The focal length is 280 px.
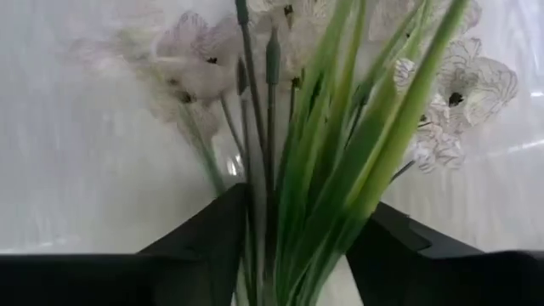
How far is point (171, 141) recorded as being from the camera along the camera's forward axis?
0.369 ft

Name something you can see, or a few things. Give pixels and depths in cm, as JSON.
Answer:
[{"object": "blossoms", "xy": [191, 72], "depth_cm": 11.2}]

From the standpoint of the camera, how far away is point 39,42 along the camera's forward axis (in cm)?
11.5

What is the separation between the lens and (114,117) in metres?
0.111

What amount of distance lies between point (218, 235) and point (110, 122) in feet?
0.252

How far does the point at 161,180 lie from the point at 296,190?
5.4 centimetres

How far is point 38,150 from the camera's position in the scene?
0.113m

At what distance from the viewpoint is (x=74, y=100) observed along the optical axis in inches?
4.46

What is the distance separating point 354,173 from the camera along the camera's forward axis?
0.323 feet

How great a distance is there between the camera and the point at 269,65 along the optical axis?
4.40 inches

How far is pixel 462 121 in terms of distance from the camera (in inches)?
4.23

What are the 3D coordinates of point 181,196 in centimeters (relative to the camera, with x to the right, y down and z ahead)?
(-3.6, 1.9, 11.1)

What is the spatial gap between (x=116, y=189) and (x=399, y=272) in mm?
106

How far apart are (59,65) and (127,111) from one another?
3.6 cm

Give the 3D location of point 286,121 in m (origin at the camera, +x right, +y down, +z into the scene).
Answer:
(0.006, -0.011, 0.111)
